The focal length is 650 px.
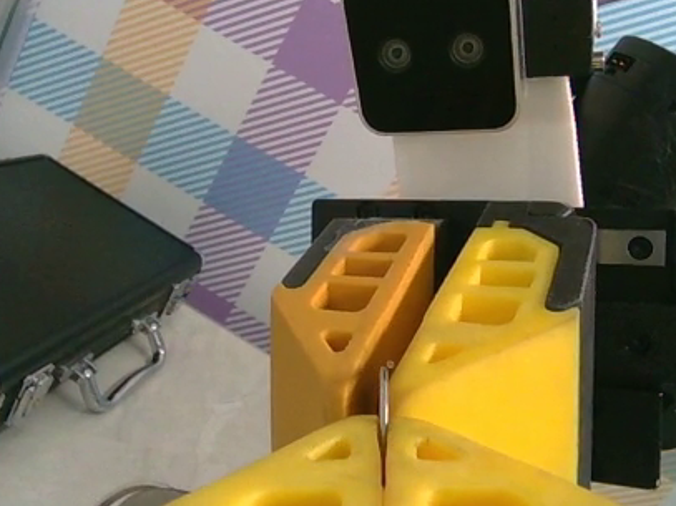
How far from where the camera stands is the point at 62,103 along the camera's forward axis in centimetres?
75.5

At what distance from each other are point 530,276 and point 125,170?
704mm

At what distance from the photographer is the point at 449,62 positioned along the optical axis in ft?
0.51

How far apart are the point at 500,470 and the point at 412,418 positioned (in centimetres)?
1.8

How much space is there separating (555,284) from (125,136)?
2.320ft

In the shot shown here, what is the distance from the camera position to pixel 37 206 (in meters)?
0.58

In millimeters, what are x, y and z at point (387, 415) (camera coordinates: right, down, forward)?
(7, 23, 93)

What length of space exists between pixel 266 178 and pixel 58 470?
37.6cm

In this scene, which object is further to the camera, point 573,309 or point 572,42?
point 572,42

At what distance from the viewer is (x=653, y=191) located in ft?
0.69

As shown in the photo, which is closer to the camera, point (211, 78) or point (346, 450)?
point (346, 450)

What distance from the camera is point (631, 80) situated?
0.21 m

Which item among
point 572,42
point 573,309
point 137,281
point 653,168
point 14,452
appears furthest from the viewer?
point 137,281

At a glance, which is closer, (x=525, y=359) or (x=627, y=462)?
(x=525, y=359)

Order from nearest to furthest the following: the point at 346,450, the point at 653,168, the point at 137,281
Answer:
the point at 346,450
the point at 653,168
the point at 137,281

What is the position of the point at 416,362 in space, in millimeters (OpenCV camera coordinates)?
(12, 17, 101)

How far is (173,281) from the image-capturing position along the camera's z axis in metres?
0.61

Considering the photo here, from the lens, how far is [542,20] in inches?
5.87

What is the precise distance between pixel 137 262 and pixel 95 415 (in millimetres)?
140

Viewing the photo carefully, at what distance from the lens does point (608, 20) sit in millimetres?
612

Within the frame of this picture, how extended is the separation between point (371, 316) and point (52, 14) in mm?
748

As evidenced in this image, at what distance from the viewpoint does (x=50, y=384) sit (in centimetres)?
46.1

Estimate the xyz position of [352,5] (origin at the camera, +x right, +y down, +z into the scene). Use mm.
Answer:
(4, -61, 157)
